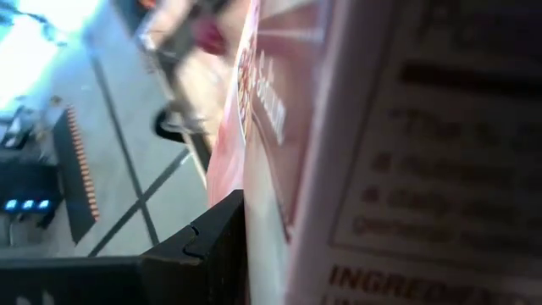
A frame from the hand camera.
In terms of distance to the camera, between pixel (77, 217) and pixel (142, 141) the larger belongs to pixel (77, 217).
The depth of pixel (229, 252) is 0.07 meters.
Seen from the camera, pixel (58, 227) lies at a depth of 3.04 meters.
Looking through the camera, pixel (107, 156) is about 2.69 meters away.
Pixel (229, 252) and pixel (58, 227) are 3.90 meters apart.
